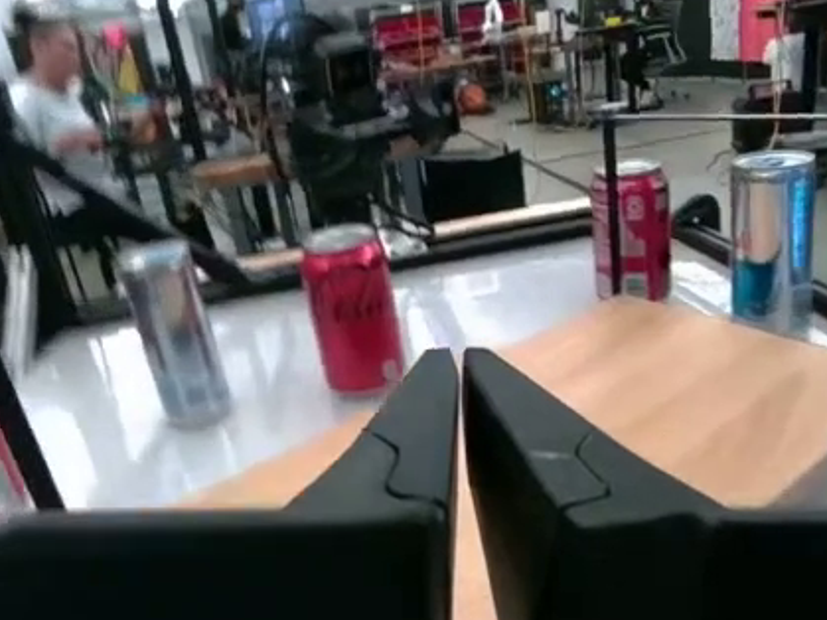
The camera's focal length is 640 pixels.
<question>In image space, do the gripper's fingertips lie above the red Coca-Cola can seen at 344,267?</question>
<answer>no</answer>
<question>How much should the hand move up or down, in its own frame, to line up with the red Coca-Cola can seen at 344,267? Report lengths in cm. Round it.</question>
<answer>10 down</answer>
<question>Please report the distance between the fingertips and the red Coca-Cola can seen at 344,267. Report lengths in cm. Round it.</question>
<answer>36</answer>
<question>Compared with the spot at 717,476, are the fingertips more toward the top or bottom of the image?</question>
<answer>top</answer>
